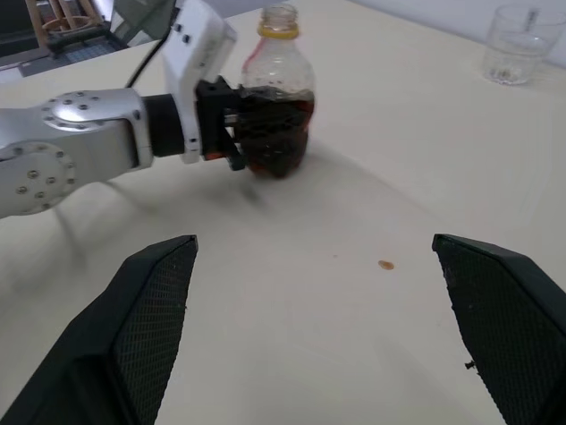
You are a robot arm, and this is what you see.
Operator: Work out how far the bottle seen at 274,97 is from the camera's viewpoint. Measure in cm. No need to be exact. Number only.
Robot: 30
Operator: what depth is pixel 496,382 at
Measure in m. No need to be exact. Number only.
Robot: 0.07
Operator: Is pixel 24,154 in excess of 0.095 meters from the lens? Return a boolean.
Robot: true
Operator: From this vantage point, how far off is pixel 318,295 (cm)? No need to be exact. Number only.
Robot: 28
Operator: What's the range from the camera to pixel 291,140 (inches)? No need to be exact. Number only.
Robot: 13
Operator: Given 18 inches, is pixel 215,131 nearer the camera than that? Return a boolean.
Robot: true
